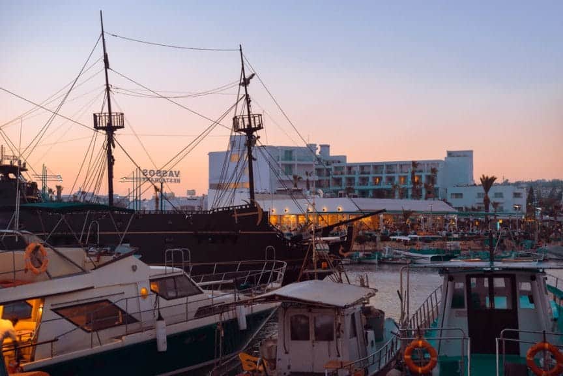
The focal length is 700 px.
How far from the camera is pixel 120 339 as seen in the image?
640 inches

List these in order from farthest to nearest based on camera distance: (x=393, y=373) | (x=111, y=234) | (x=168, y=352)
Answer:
(x=111, y=234) → (x=168, y=352) → (x=393, y=373)

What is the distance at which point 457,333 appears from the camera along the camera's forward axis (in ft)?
47.6

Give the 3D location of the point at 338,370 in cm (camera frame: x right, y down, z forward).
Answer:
(109, 348, 1339)

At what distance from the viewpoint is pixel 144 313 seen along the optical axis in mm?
17516

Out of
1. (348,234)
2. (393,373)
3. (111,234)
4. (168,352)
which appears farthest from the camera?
(348,234)

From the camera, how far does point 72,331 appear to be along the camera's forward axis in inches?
622

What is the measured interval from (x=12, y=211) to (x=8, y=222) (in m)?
0.99

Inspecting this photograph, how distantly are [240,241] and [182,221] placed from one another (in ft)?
11.0

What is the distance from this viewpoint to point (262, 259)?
35.3 m

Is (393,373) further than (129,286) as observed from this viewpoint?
No

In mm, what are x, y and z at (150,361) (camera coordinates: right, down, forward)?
(-3116, 4127, 16703)

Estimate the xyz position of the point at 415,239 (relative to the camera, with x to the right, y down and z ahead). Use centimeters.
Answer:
(1494, 578, 7812)

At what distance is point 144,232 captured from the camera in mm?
31750

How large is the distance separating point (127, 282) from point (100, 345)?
198 cm

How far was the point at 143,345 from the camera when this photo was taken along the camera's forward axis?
1642 cm

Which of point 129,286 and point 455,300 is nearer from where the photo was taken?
point 455,300

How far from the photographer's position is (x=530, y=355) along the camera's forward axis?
1155 centimetres

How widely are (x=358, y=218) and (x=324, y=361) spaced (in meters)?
21.7

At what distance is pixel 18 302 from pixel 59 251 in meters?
1.68

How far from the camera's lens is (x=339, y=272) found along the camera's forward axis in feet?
66.3

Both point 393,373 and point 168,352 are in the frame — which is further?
point 168,352

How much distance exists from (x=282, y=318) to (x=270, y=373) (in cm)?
110
